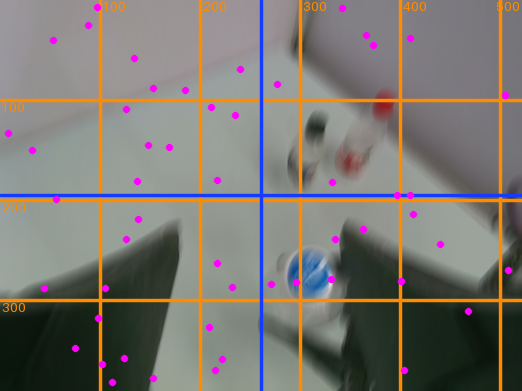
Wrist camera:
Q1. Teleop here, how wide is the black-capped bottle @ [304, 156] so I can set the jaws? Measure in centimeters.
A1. Edge to edge, the black-capped bottle @ [304, 156] spans 5.4 centimeters.

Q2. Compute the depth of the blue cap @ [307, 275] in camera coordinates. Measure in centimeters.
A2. The camera sees the blue cap @ [307, 275] at a depth of 18.5 centimeters.

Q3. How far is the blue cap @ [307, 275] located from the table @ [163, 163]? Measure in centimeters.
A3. Measured point to point, the blue cap @ [307, 275] and the table @ [163, 163] are 49.0 centimeters apart.

